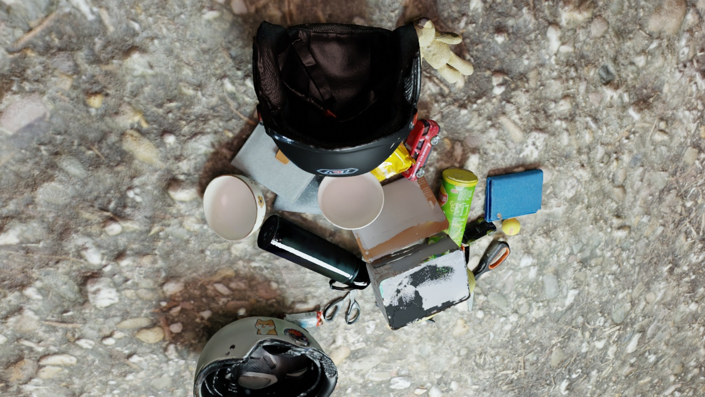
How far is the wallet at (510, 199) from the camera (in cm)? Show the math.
Edge pixels: (485, 195), (541, 195)
Actual size across the view ≈ 12.2 cm
Apparent size = 541 − 485 = 56 px
Focal length ≈ 510 px
Depth = focal length × actual size / apparent size = 510 × 12.2 / 56 = 111.1 cm
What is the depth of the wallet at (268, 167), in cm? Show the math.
Edge pixels: (244, 142), (306, 186)
Actual size across the view ≈ 13.0 cm
Apparent size = √((306 − 244)² + (186 − 142)²) = 76 px
Depth = focal length × actual size / apparent size = 510 × 13.0 / 76 = 87.2 cm
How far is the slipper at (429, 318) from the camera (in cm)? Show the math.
Edge pixels: (419, 321), (471, 270)
Actual size across the view ≈ 16.3 cm
Apparent size = √((471 − 419)² + (321 − 270)²) = 73 px
Depth = focal length × actual size / apparent size = 510 × 16.3 / 73 = 113.9 cm
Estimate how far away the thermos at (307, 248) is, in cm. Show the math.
Edge pixels: (262, 225), (369, 284)
Actual size across the view ≈ 23.7 cm
Apparent size = √((369 − 262)² + (284 − 225)²) = 122 px
Depth = focal length × actual size / apparent size = 510 × 23.7 / 122 = 99.1 cm
